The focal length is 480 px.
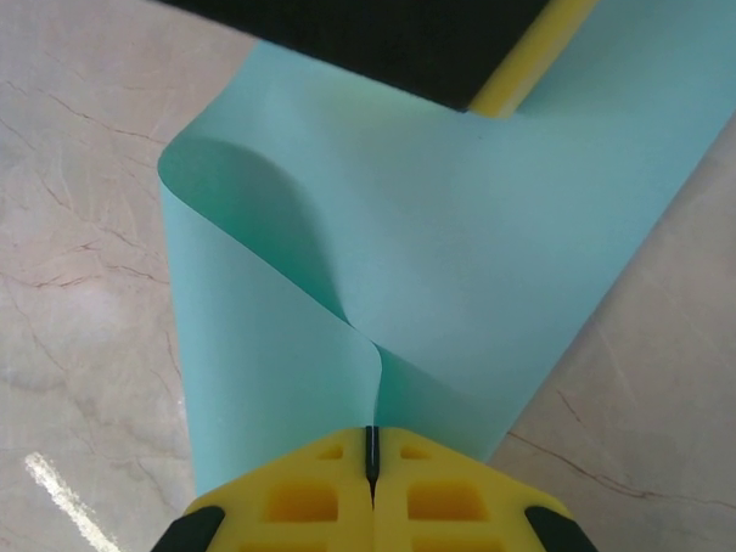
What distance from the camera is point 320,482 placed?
0.231ft

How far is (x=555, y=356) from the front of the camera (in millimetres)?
89

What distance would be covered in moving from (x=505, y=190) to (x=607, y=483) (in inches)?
2.23

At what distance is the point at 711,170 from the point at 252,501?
0.303 ft

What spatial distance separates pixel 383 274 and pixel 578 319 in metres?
0.04

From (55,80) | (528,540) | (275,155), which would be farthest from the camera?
(55,80)

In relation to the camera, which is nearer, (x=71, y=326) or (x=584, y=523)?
(x=584, y=523)

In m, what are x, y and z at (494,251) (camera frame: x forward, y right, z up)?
(0.093, 0.024, 0.005)

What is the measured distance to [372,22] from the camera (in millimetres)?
42

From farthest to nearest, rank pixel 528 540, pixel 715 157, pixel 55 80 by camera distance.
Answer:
pixel 55 80
pixel 715 157
pixel 528 540

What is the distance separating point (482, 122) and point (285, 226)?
0.05 metres

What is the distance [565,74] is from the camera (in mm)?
92

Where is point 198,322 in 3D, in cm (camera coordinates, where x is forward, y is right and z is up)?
(11.0, -3.9, -1.1)

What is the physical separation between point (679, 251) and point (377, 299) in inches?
2.19

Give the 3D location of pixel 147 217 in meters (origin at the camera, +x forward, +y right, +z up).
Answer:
(0.119, -0.055, 0.015)

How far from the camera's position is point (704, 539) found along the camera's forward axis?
0.261 ft

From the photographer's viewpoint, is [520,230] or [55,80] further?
[55,80]

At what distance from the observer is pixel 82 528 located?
4.63 inches

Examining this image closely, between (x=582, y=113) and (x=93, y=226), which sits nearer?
(x=582, y=113)

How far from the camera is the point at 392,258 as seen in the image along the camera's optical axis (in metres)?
0.10

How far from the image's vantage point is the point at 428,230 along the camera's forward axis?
0.10 m

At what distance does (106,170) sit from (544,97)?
0.11 meters

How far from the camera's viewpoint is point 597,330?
0.09 metres
